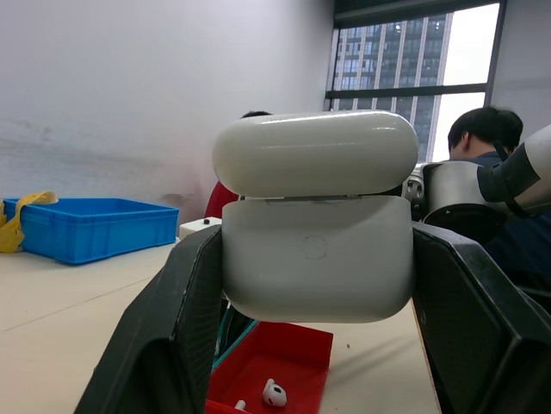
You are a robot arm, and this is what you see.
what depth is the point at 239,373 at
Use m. Approx. 0.305 m
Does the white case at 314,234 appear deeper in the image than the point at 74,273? Nope
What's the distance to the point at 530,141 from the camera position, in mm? Approx. 277 mm
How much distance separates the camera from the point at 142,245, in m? Approx. 0.740 m
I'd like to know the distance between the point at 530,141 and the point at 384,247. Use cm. Approx. 27.8 cm
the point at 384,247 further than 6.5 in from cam Nope
